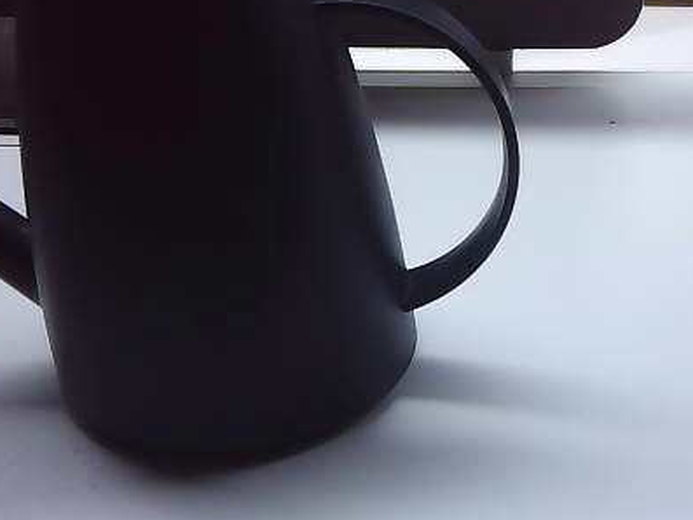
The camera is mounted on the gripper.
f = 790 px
Between the point at 569,234 and the point at 21,77, the greater distance from the camera belongs to the point at 569,234.
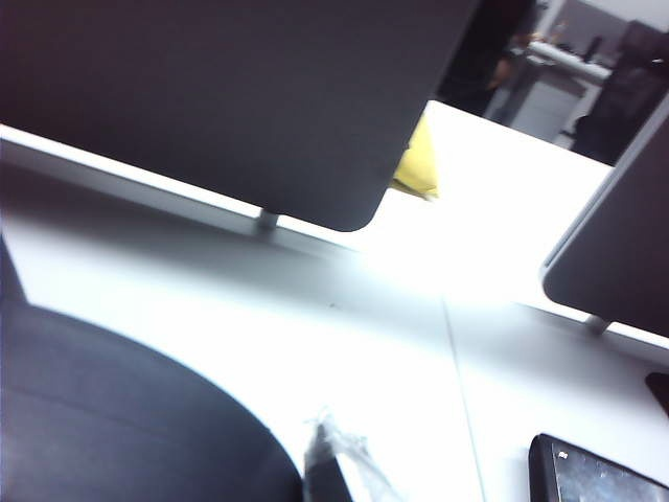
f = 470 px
Between the point at 607,37 and the point at 396,354, the greater distance from the camera belongs to the point at 607,37.
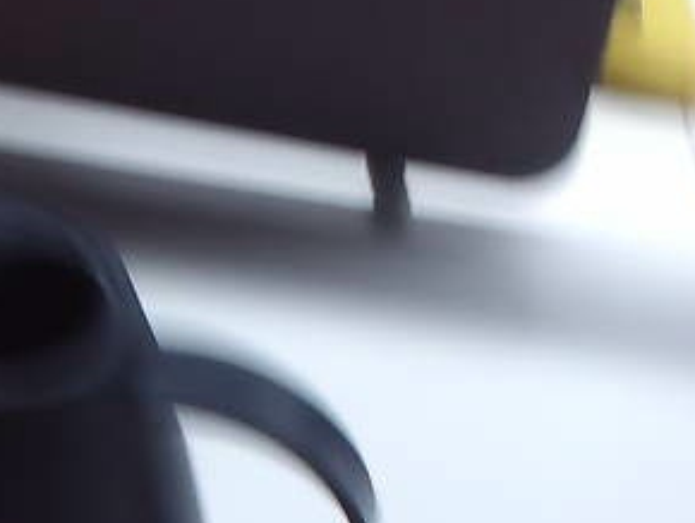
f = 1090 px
Between the point at 451,466 and the point at 288,257, the greater distance from the camera belongs to the point at 288,257.
